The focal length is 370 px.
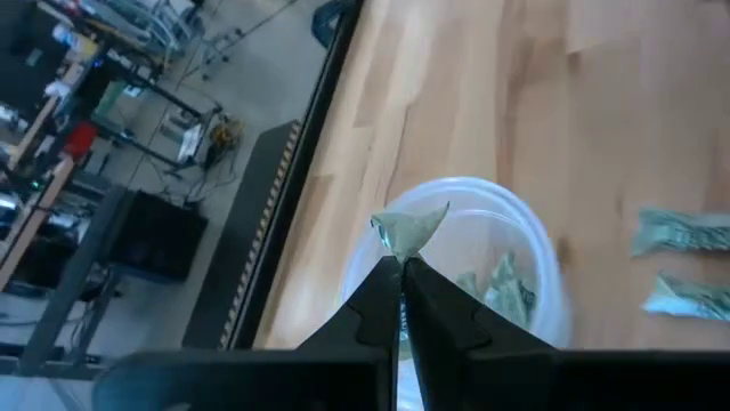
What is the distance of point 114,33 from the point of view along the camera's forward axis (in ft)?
8.349

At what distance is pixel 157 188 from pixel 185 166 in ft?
0.946

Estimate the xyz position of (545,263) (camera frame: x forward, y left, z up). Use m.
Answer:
(0.143, -0.069, -0.021)

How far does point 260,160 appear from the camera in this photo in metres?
2.386

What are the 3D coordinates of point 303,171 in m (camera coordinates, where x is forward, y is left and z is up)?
(0.425, 0.074, 0.042)

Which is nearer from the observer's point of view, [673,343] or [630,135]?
[673,343]

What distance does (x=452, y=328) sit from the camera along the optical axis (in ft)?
0.213

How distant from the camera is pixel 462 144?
0.298m

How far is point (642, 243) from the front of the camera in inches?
7.50

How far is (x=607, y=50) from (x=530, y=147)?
0.272ft

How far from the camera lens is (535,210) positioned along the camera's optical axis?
0.237 metres

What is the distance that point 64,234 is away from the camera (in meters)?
2.532

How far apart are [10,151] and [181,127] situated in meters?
1.117

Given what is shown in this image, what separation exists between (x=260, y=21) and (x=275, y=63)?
1135 mm

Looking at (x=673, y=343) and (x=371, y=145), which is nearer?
(x=673, y=343)

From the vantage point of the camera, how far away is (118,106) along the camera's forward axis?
3.406 metres

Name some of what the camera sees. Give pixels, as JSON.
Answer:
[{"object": "sachet", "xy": [398, 248]}]

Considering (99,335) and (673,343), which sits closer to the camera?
(673,343)
